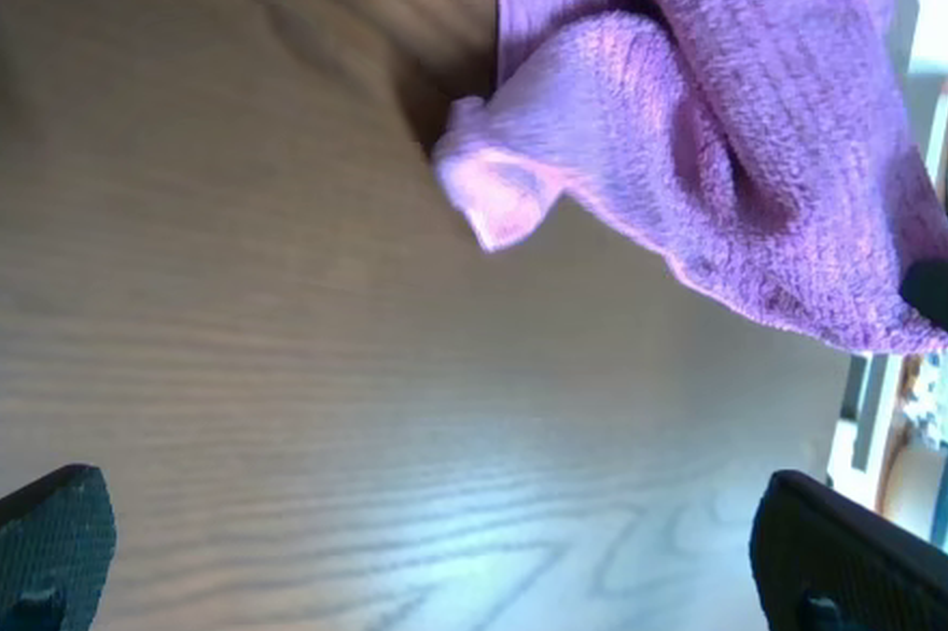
Does the cloth at (709, 121) lie left or right of the jaws? Easy: right.
Homework: in the wrist camera image, how far above or below the gripper axis is the cloth at (709, 121) in mm? A correction of 4mm up.
How much reach is still needed along the approach axis to get level with the cloth at (709, 121) in mm? The cloth at (709, 121): 180mm.
